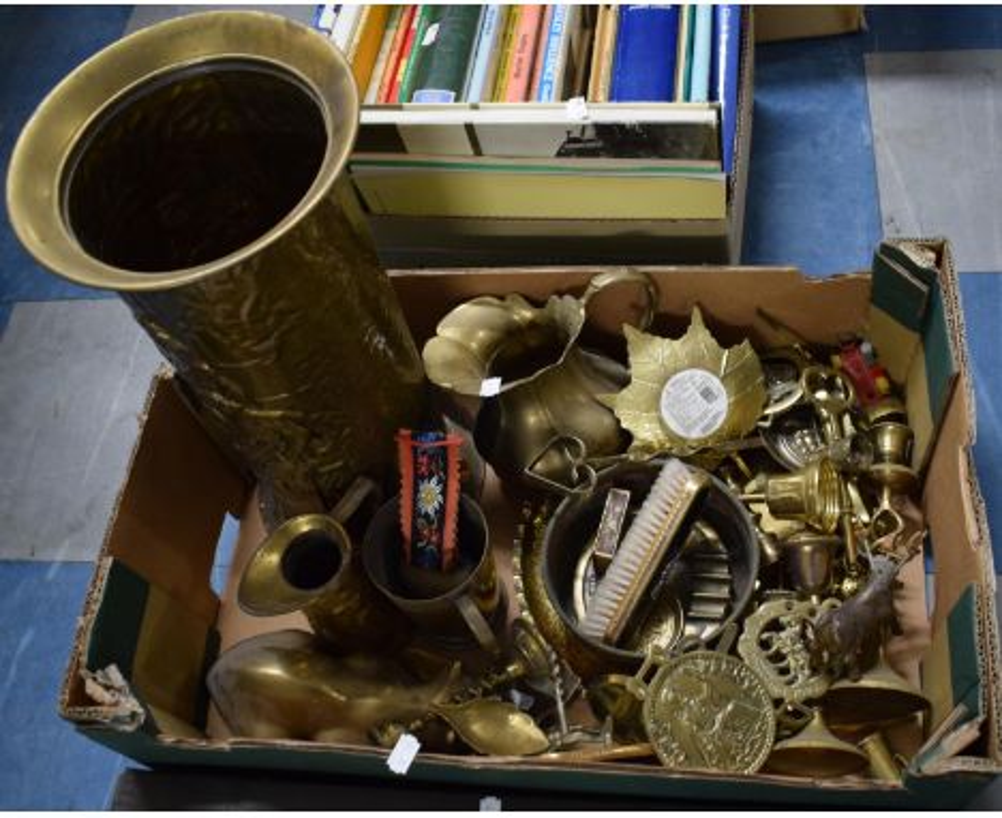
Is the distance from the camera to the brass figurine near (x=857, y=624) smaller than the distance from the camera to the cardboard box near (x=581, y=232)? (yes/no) yes
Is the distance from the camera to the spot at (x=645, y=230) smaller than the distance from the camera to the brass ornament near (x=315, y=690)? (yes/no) no
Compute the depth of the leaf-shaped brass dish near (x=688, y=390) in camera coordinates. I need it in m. 1.193 m
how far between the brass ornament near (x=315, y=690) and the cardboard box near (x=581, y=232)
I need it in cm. 43.2 cm
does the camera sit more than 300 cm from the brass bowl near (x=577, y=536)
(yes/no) no
